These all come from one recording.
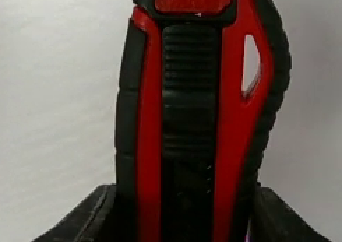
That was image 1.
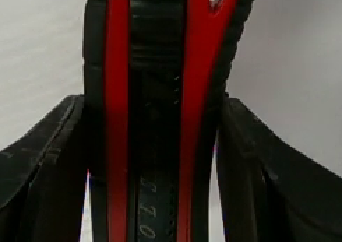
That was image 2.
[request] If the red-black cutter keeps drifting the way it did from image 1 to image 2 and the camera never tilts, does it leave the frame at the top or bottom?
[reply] Top
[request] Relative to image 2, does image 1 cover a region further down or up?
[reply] Up
